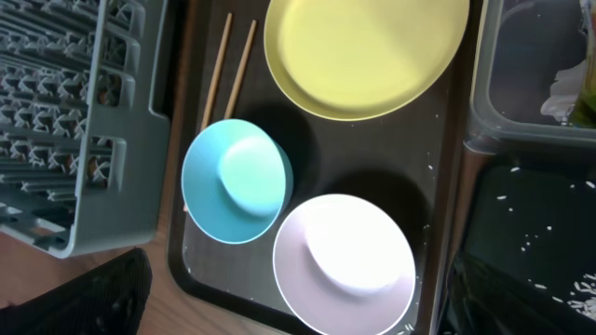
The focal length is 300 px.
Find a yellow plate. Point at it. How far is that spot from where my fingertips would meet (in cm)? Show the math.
Where the fingertips would meet: pixel (294, 277), depth ≈ 9.5 cm
Yellow plate: pixel (358, 52), depth ≈ 28.9 cm
Forward = object depth - fingertip depth = 28.9 - 9.5 = 19.4 cm
Right of the fingertips ≈ 6.1 cm
Down from the fingertips ≈ -14.4 cm
Total distance = sqrt(forward^2 + right^2 + down^2) = sqrt(19.4^2 + 6.1^2 + (-14.4)^2) = 24.9 cm
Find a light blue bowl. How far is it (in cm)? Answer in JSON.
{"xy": [237, 168], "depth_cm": 34.0}
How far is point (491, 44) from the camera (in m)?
0.17
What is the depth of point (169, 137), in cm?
38.6
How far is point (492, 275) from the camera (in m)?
0.08
